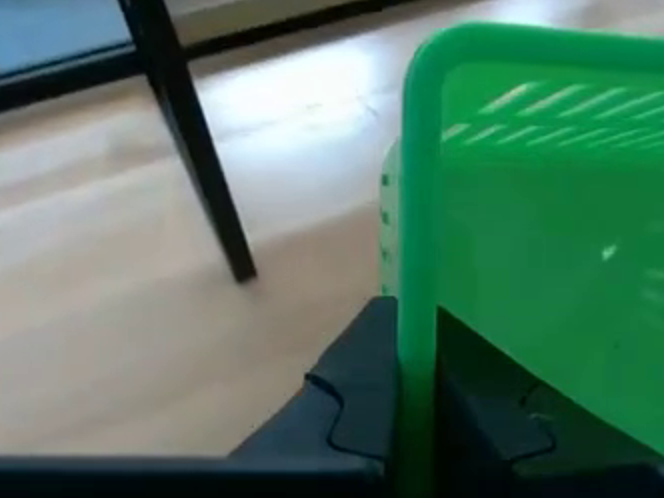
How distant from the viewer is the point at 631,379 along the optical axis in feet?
0.613

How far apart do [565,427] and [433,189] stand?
0.031m

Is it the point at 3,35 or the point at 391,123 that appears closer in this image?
the point at 391,123

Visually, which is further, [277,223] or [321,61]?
[321,61]

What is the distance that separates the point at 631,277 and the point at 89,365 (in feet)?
0.760

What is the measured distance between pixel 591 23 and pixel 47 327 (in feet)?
1.353

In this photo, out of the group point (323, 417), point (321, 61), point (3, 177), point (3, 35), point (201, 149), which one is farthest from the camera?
point (3, 35)

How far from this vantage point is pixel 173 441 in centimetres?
27.3

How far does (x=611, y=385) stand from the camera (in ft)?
0.610

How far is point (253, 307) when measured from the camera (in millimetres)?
314

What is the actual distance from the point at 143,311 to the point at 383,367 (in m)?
0.258

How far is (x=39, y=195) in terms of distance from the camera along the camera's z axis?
0.375 metres

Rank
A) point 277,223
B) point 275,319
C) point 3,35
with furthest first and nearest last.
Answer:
point 3,35
point 277,223
point 275,319

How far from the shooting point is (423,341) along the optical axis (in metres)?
0.080

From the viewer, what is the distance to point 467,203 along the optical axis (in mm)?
176

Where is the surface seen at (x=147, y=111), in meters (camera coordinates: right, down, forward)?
(-0.120, -0.090, 0.420)

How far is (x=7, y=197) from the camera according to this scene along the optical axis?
0.375 metres

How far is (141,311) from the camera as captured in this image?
0.317 m

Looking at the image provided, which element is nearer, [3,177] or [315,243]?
[315,243]

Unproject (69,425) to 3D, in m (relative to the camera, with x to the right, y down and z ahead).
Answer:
(-0.111, 0.074, 0.281)

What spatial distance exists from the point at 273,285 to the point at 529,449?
0.266 m

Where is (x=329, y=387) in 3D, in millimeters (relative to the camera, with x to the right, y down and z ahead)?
(0, 15, 73)

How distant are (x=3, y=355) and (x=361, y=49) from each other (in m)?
0.297
